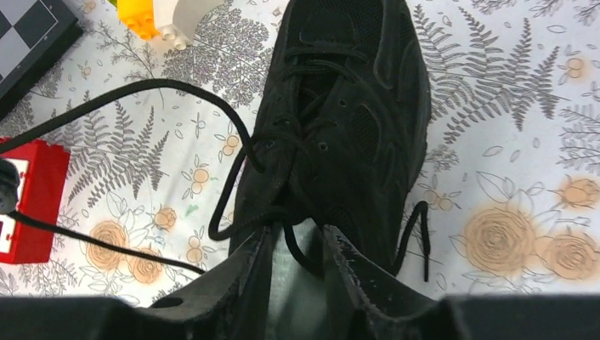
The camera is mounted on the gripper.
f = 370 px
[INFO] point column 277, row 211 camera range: 15.1 centimetres
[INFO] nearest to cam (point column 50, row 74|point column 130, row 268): point column 130, row 268
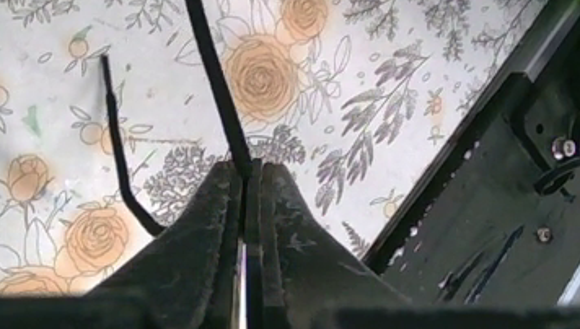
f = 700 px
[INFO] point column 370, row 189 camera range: 37.5 centimetres
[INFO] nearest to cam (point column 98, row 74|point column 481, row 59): point column 98, row 74
